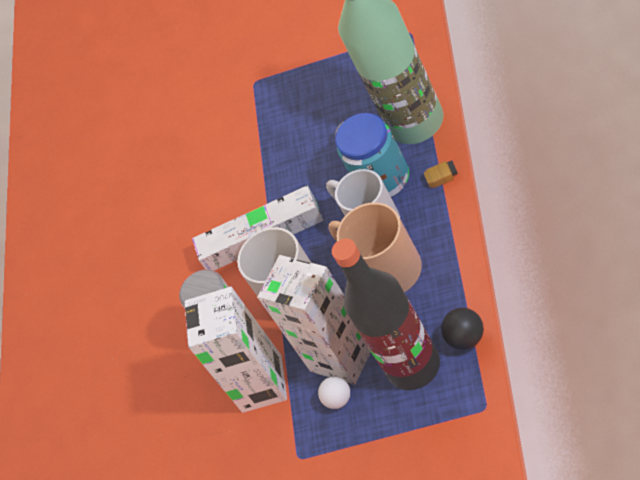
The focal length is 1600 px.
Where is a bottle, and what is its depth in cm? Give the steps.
Position in the image: (386, 321)
Edges: (356, 328), (406, 298)
Span in pixels = sqrt((406 - 356)^2 + (328 - 298)^2) = 58 px
Physical span: about 7.4 cm
Distance from the camera = focal length * physical span / span in pixels = 1600 * 7.4 / 58 = 204.1 cm
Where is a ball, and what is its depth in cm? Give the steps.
Position in the image: (334, 392)
Edges: (318, 393), (349, 393)
Span in pixels = 349 - 318 = 31 px
Physical span: about 4.1 cm
Distance from the camera = focal length * physical span / span in pixels = 1600 * 4.1 / 31 = 211.6 cm
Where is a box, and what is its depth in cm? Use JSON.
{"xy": [235, 349], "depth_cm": 206.9}
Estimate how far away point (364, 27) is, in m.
2.158
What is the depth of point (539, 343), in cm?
280.1
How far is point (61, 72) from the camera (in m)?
2.683
